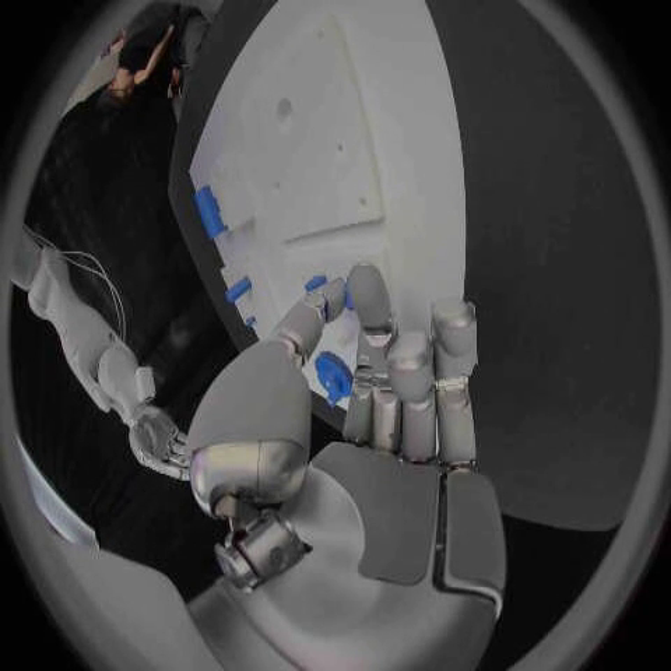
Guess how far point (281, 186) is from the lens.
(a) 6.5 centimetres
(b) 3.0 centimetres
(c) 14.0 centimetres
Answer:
c
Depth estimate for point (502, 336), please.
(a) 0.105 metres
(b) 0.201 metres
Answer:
a
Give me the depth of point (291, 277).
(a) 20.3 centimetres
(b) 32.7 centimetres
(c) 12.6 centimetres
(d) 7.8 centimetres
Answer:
a
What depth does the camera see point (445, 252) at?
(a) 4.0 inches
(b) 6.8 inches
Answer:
a
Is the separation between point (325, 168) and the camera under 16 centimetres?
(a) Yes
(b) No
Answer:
a
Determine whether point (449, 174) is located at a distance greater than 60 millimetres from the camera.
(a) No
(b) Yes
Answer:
b
